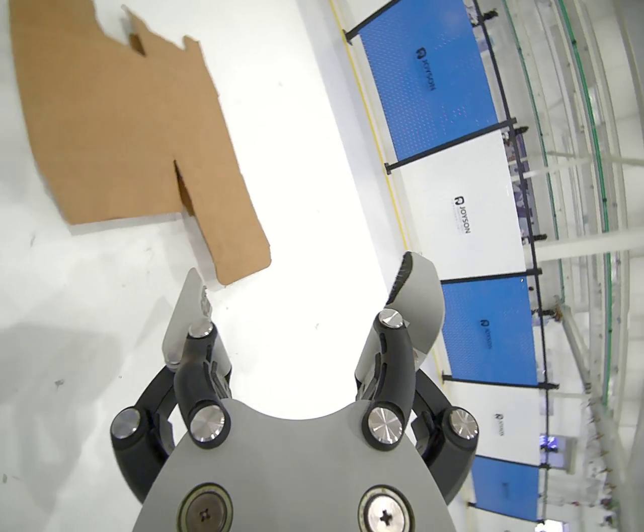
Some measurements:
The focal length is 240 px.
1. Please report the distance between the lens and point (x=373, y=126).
2343 mm.
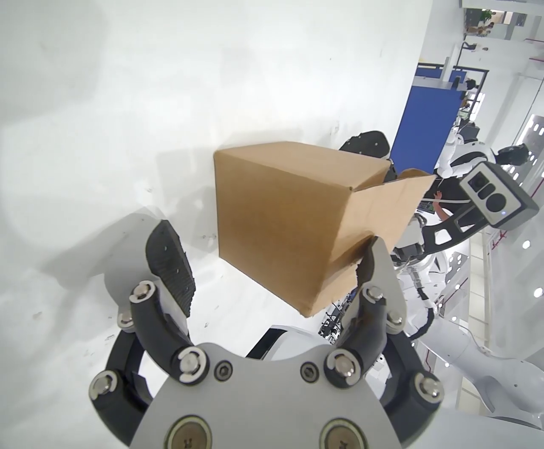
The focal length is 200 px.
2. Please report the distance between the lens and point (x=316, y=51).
150 mm.
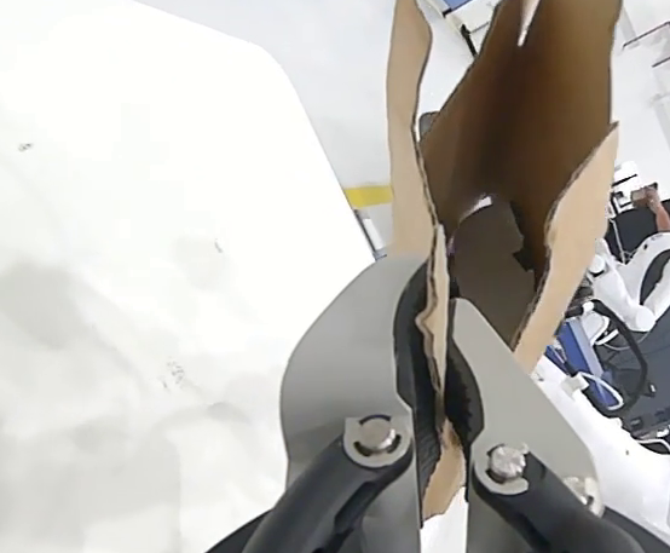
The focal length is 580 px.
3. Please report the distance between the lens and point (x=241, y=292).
506 mm.
